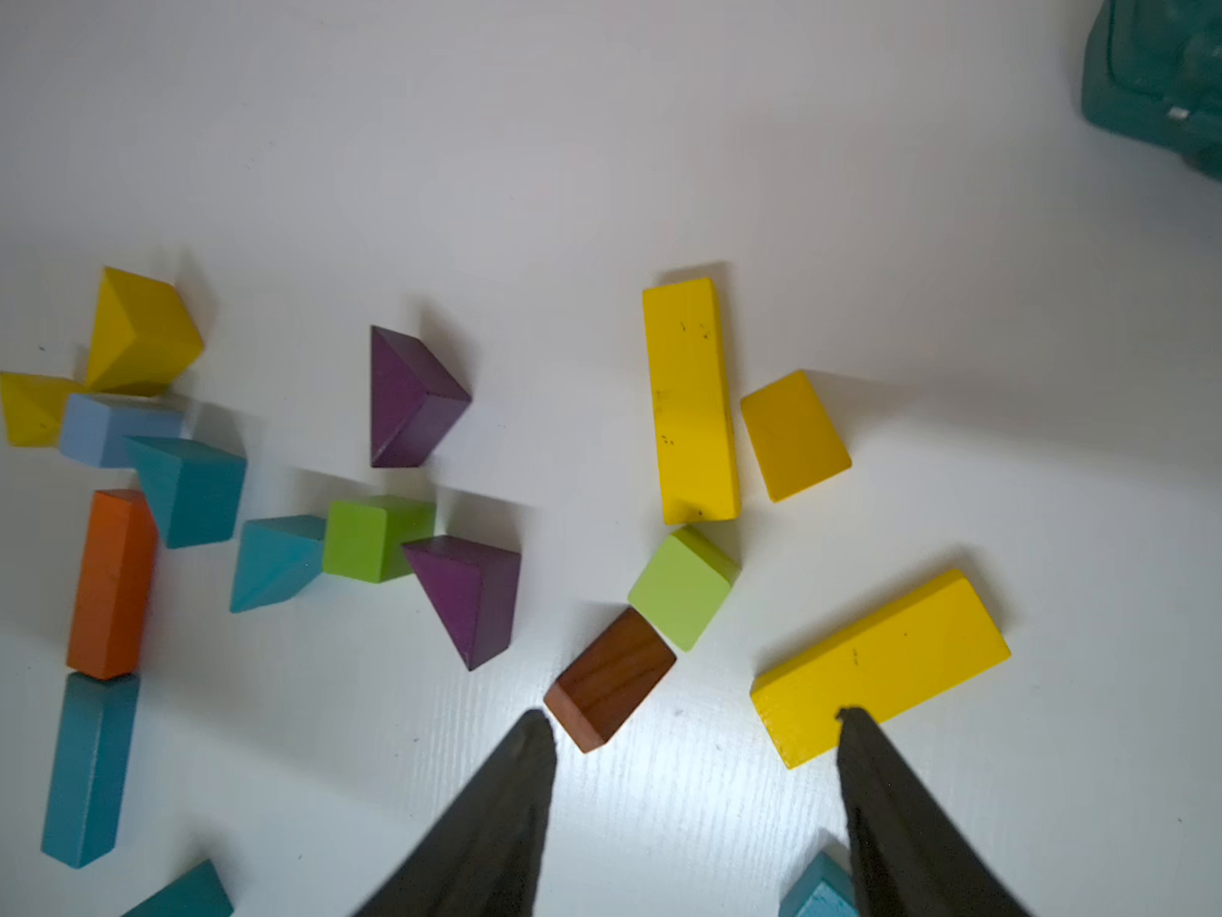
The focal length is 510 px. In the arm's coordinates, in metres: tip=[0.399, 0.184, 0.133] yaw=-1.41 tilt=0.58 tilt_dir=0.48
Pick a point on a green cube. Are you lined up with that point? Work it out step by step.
Green cube: at (683, 587)
Where the gripper would land: (748, 605)
Error right in the picture ~ -0.022 m
Error up in the picture ~ 0.011 m
Picture right, in the arm's axes = (cos(yaw), sin(yaw)) = (cos(-1.41), sin(-1.41)) = (0.160, -0.987)
Picture up, in the arm's axes = (-sin(yaw), cos(yaw)) = (0.987, 0.160)
Move = error right * picture right + error up * picture up = -0.022 * (0.160, -0.987) + 0.011 * (0.987, 0.160) = (0.007, 0.023) m
Target = tip + move = (0.399, 0.184) + (0.007, 0.023) = (0.406, 0.207) m
Length of the move = sqrt(0.007**2 + 0.023**2) = 0.024 m
Lined up (within 0.02 m)? 0.024 >= 0.02, so no
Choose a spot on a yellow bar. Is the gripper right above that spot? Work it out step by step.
Yellow bar: at (927, 641)
Where the gripper would land: (748, 605)
Error right in the picture ~ 0.066 m
Error up in the picture ~ -0.006 m
Picture right, in the arm's axes = (cos(yaw), sin(yaw)) = (cos(-1.41), sin(-1.41)) = (0.160, -0.987)
Picture up, in the arm's axes = (-sin(yaw), cos(yaw)) = (0.987, 0.160)
Move = error right * picture right + error up * picture up = 0.066 * (0.160, -0.987) + (-0.006) * (0.987, 0.160) = (0.005, -0.066) m
Target = tip + move = (0.399, 0.184) + (0.005, -0.066) = (0.404, 0.118) m
Length of the move = sqrt(0.005**2 + (-0.066)**2) = 0.066 m
Lined up (within 0.02 m)? 0.066 >= 0.02, so no
